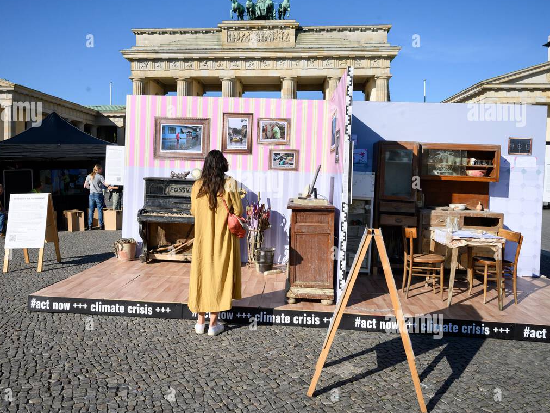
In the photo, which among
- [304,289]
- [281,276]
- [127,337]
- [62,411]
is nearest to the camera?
[62,411]

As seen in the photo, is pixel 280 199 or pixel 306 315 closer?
pixel 306 315

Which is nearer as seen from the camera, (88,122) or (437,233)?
(437,233)

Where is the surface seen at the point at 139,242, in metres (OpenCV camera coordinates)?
(-2.55, 0.67, 7.77)

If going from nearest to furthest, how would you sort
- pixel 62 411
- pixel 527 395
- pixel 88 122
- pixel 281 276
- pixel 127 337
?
pixel 62 411
pixel 527 395
pixel 127 337
pixel 281 276
pixel 88 122

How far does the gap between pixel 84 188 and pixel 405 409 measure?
46.7 feet

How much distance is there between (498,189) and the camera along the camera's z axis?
770cm

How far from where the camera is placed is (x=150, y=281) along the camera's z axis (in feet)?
20.1

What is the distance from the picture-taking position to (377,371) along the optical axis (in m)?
3.81

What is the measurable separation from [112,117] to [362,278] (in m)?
48.6

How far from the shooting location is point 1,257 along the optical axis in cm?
836

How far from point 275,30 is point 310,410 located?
3545 centimetres

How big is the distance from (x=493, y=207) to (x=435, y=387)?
5.15 meters

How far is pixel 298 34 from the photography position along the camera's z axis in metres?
35.2

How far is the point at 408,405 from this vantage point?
3.24 metres

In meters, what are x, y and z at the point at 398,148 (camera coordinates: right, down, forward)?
(2.11, -1.00, 7.30)

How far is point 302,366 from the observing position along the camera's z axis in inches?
151

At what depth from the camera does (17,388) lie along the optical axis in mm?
3173

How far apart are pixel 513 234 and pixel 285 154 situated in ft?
12.3

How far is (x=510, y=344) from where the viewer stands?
184 inches

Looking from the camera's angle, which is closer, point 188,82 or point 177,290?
point 177,290

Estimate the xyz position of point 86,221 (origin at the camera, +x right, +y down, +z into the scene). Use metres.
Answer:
(-6.53, 0.50, 14.17)

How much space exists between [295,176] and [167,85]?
34451 mm
